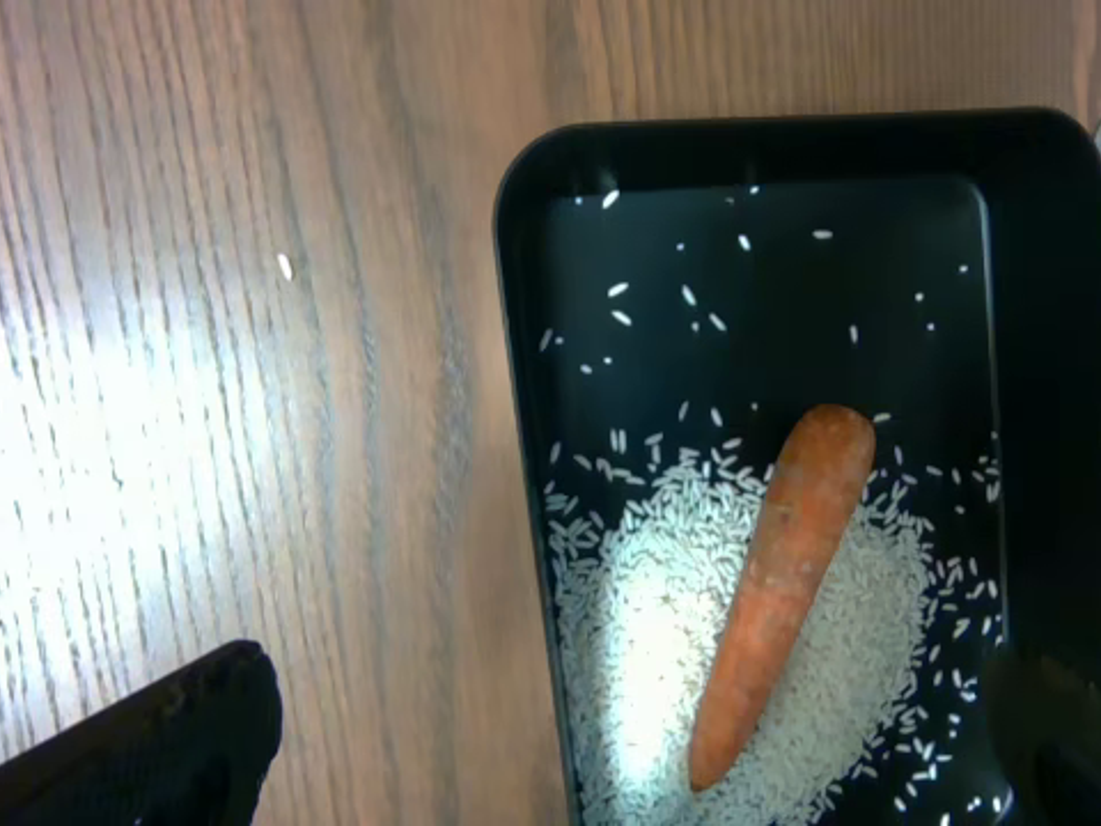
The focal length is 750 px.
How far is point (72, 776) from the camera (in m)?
0.07
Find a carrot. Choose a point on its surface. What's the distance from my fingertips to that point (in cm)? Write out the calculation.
Where the fingertips would meet: at (616, 678), depth ≈ 9.5 cm
Carrot: at (826, 460), depth ≈ 22.3 cm
Forward = object depth − fingertip depth = 22.3 − 9.5 = 12.8 cm
Right of the fingertips ≈ 6.1 cm
Down from the fingertips ≈ -2.0 cm
Distance = √(forward² + right² + down²) = √(12.8² + 6.1² + (-2.0)²) = 14.3 cm
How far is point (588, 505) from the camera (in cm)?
23.2
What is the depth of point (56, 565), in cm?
20.0
